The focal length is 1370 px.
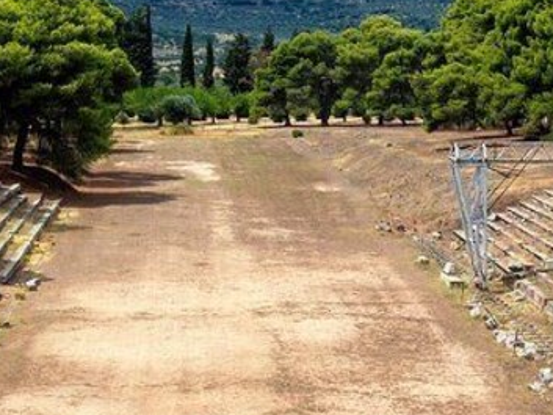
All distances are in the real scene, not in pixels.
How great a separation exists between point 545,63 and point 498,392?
4780cm

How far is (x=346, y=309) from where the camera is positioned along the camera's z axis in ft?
128

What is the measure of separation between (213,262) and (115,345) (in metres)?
13.4

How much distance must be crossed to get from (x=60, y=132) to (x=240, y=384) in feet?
122

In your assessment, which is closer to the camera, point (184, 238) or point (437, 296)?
point (437, 296)

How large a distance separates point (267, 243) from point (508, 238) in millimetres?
9513

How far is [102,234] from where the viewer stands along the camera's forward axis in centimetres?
5393

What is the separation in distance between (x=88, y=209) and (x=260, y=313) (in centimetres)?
2514

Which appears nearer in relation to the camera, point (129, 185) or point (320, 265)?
point (320, 265)

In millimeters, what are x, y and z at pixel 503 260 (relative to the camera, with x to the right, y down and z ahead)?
(7413, 1739, 44344)

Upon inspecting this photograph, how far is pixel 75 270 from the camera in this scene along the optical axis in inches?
1786

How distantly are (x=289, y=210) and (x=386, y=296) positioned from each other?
22.2 metres

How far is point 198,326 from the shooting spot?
36.5m

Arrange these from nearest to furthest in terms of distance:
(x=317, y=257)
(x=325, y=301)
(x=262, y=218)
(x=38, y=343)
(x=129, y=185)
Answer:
(x=38, y=343) < (x=325, y=301) < (x=317, y=257) < (x=262, y=218) < (x=129, y=185)

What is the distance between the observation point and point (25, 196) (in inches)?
2357

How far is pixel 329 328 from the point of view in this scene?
36242mm

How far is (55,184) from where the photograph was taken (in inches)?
2651

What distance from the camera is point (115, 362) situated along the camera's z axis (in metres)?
32.3

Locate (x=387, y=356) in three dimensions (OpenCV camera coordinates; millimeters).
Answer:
(2698, 3607, 33042)

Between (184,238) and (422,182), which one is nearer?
(184,238)

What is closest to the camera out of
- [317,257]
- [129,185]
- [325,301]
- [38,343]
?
[38,343]

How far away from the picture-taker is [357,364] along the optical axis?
32.2 meters

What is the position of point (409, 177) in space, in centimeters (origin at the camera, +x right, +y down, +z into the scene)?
(666, -149, 6812)
